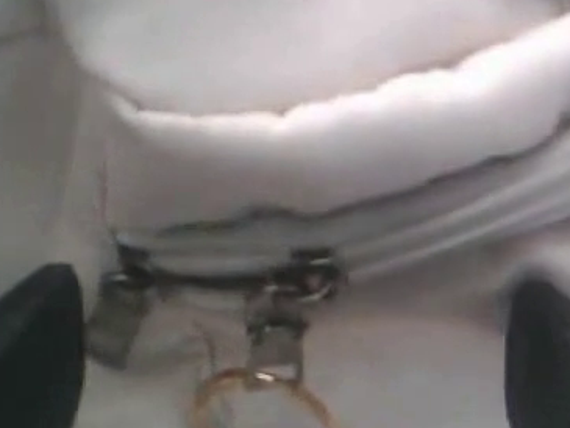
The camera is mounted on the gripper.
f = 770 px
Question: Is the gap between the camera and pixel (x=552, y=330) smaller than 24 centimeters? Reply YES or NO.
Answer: YES

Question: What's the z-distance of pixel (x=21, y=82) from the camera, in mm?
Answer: 116

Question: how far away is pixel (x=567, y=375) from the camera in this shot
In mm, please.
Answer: 100

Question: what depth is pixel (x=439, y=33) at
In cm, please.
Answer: 10.9

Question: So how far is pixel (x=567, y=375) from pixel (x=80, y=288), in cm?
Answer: 6.8

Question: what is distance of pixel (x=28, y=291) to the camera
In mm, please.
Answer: 106

